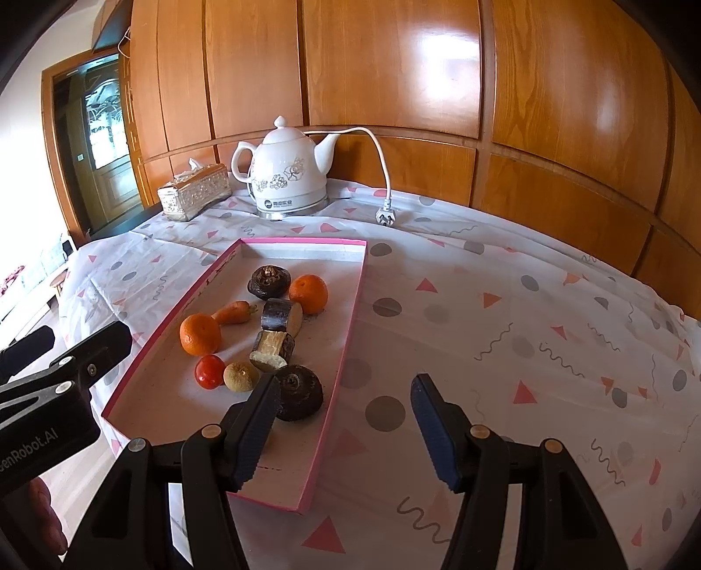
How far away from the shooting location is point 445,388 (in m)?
0.21

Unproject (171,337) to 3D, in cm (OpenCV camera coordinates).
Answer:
(-18.3, 3.3, 24.3)

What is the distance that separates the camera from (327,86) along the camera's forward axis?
0.43 meters

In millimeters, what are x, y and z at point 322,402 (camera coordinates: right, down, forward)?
(-17, 74, 198)

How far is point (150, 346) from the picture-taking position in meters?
0.21

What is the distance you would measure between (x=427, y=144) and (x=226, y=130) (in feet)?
1.95

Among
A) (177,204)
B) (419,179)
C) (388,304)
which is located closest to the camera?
(388,304)

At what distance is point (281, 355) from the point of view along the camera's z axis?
20.4 cm

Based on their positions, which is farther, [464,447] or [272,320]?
[272,320]

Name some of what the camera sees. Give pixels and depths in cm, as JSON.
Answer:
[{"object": "kettle", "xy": [287, 175], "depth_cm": 43.2}]

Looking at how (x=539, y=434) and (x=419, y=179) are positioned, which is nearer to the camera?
(x=539, y=434)

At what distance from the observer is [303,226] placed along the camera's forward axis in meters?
0.43

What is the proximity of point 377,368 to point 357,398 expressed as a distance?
34 millimetres

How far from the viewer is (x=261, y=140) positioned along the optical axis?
0.60 metres

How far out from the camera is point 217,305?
292mm

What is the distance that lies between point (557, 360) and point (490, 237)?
245 millimetres

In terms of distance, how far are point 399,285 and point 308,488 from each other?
9.49 inches

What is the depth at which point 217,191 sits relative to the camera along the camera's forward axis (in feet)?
1.97
